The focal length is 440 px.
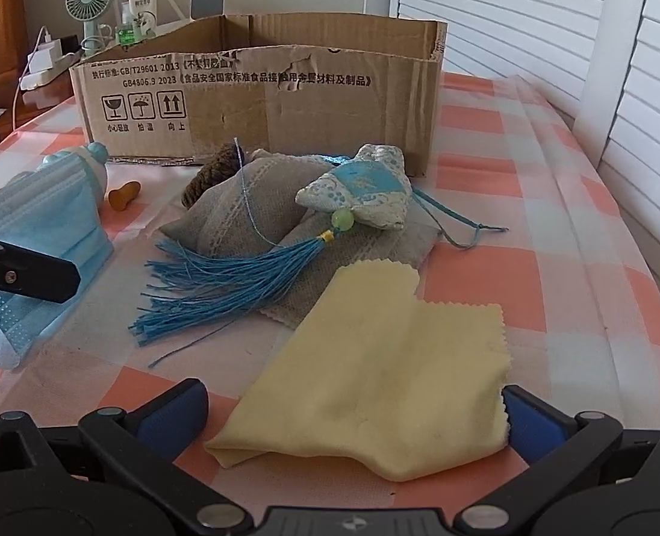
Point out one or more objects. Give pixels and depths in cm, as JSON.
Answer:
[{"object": "yellow cloth", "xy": [376, 388], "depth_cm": 13.0}]

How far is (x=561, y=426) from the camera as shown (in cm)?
8.9

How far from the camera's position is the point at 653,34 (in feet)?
0.874

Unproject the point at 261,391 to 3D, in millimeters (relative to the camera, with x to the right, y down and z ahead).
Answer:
(-20, 36, 128)

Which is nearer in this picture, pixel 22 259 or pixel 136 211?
pixel 22 259

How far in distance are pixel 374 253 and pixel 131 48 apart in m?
0.289

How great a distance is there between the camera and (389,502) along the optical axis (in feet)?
0.395

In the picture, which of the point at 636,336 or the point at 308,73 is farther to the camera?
the point at 308,73

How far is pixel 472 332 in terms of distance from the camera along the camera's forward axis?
0.148 m

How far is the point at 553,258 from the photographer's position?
0.215m

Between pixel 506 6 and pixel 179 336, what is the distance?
617 millimetres

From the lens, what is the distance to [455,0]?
0.668m

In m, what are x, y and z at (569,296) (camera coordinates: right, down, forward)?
(0.114, 0.013, 0.192)

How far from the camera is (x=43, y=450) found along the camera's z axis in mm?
66

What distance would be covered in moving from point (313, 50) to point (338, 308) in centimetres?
15.6

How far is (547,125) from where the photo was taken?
371 millimetres

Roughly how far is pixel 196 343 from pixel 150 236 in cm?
8.4
